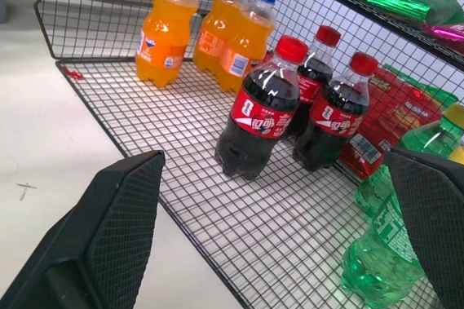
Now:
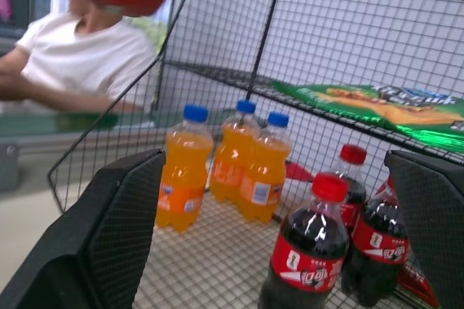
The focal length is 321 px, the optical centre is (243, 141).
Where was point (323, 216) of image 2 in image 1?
[280, 75]
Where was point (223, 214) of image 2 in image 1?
[202, 82]
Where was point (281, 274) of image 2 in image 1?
[236, 119]
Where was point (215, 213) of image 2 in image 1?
[195, 79]
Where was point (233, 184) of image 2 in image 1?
[215, 56]
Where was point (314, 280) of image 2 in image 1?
[262, 126]
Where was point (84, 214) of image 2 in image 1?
on the gripper
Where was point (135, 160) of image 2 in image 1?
on the gripper
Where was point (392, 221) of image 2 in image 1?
[347, 100]
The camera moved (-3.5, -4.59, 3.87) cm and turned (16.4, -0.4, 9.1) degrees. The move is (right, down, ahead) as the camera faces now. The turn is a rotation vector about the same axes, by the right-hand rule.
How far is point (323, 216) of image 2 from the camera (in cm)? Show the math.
Match in image 1: (280, 75)
Lens distortion: small
Corrected for the turn = (280, 75) rotated by (-16.4, 0.4, -9.1) degrees = (278, 162)
Parallax in y = 162 − 216 = -54 px
Pixels from centre = 162 − 141 = 21 px
Depth = (focal length × move down − pixels from centre × move ahead) ÷ parallax = (321 × (-4.59) − 21 × 3.87) ÷ (-54) = (-1473.39 − 81.27) ÷ (-54) = -1554.66 ÷ (-54) = 28.8 cm
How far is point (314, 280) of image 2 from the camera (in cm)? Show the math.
Match in image 1: (262, 126)
Lens distortion: small
Corrected for the turn = (262, 126) rotated by (-16.4, 0.4, -9.1) degrees = (270, 216)
Parallax in y = 216 − 280 = -64 px
Pixels from centre = 216 − 141 = 75 px
Depth = (focal length × move down − pixels from centre × move ahead) ÷ parallax = (321 × (-4.59) − 75 × 3.87) ÷ (-64) = (-1473.39 − 290.25) ÷ (-64) = -1763.64 ÷ (-64) = 27.6 cm
